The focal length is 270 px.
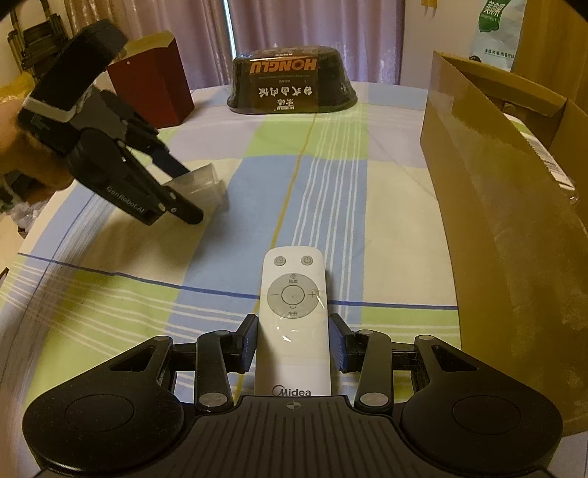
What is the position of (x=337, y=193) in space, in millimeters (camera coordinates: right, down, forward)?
(43, -58, 257)

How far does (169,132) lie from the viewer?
378 millimetres

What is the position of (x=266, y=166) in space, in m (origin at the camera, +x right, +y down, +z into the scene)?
(-0.029, -0.097, 0.293)

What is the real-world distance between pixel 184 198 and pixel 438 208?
0.23m

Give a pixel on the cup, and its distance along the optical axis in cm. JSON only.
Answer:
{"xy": [206, 180], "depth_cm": 24.2}

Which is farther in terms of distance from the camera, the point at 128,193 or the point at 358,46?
the point at 358,46

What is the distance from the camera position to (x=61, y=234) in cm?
27.0

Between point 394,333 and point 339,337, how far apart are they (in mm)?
84

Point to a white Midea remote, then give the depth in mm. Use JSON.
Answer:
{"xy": [293, 294], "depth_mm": 152}

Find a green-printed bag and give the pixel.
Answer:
[495,29]

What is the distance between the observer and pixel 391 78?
105.8 centimetres

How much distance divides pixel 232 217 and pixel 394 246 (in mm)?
147

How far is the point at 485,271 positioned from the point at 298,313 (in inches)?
4.56

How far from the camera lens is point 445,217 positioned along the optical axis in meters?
0.22

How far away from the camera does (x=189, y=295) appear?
20.5cm

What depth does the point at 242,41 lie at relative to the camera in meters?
1.03

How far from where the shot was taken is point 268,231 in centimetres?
23.6

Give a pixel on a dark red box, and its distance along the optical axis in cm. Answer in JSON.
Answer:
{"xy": [154, 85], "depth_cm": 32.3}

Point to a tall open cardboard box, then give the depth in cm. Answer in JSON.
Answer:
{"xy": [515, 220], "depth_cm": 10.4}

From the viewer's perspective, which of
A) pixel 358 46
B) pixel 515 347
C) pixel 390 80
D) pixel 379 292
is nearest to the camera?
pixel 515 347

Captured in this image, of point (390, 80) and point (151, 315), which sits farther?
point (390, 80)

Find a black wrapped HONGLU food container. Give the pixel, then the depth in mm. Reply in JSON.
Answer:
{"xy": [290, 85], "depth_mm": 341}

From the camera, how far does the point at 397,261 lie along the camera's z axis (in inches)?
8.16
